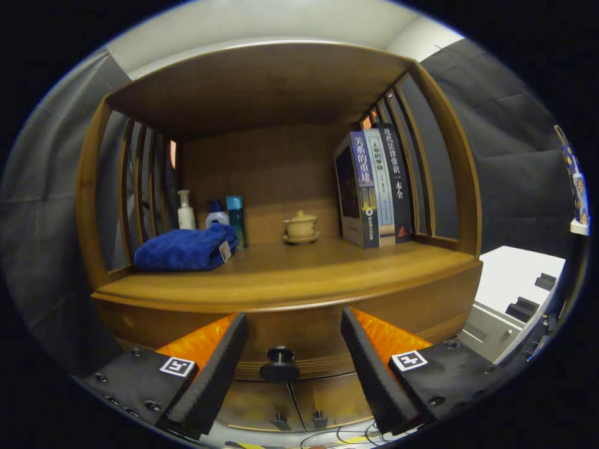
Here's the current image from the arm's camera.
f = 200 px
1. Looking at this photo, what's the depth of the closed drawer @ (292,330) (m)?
0.180 m.
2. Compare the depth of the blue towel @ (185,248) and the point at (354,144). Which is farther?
The point at (354,144).
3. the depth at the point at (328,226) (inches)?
23.3 in.
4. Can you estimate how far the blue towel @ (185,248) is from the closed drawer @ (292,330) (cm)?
24.0 cm.
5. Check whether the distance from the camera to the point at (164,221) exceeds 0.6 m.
No.
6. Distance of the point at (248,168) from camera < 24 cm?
No.
